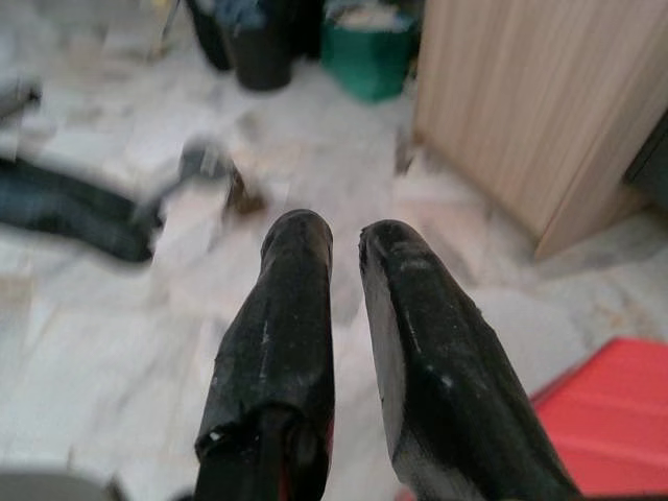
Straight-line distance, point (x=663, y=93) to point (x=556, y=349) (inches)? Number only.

22.2

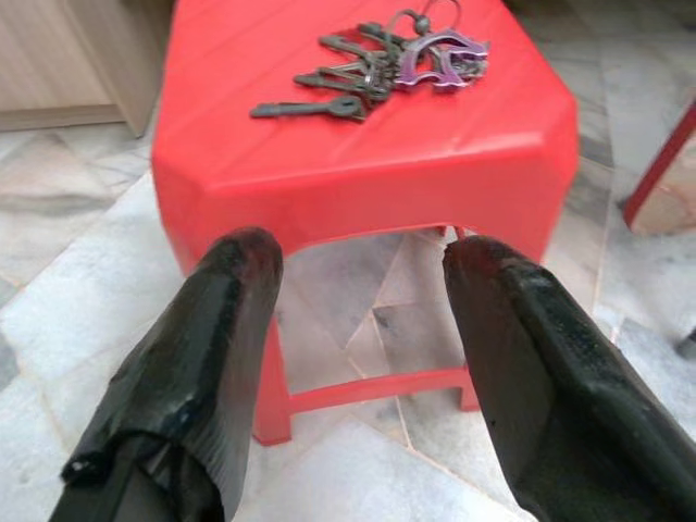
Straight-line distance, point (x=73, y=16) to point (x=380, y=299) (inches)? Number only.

28.0

